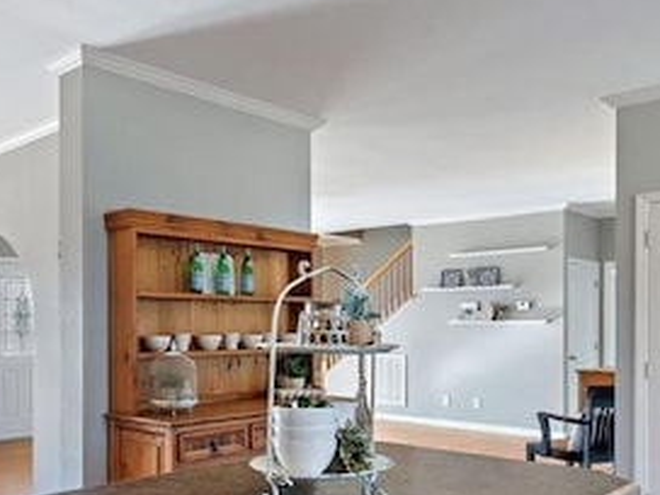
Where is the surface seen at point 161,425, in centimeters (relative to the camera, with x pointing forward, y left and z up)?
(330, 79, -84)

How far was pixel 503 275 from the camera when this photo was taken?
9.57 metres

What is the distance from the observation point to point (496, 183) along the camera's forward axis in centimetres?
787

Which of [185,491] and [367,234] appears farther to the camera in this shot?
[367,234]

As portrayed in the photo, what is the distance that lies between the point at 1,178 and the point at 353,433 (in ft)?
15.0

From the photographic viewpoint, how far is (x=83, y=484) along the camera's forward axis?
3.42 meters

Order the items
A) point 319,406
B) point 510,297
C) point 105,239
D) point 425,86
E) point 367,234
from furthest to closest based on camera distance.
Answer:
point 367,234 > point 510,297 > point 425,86 > point 105,239 > point 319,406

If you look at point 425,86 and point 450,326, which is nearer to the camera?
point 425,86

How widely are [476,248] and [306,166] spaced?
514 centimetres

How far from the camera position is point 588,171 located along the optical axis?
7444 mm

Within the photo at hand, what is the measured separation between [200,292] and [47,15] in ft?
5.31

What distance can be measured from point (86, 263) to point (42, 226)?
5.58ft

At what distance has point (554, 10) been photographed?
3.65 m

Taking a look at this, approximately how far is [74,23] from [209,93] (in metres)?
1.13

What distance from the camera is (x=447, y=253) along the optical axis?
1009 cm

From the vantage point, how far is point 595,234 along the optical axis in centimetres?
1010

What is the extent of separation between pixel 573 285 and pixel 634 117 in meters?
4.64

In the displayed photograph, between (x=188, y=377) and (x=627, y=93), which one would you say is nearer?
(x=188, y=377)

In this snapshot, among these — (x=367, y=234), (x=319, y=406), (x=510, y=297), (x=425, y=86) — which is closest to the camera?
(x=319, y=406)

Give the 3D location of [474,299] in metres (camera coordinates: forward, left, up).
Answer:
(9.78, -1.69, -0.69)

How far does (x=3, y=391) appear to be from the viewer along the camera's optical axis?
7460 mm

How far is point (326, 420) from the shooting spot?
163 centimetres

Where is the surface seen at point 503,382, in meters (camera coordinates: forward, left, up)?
(9.44, -1.99, -1.66)
